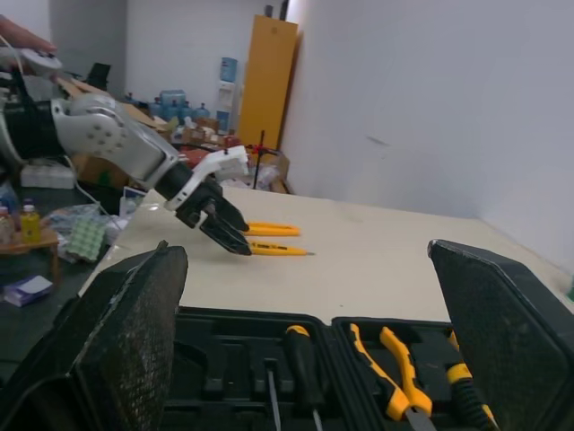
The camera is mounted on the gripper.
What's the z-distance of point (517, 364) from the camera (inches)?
2.5
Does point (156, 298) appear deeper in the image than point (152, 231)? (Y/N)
N
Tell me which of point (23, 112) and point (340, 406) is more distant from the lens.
point (23, 112)
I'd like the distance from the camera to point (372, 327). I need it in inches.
13.2
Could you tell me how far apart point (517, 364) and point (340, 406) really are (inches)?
8.2
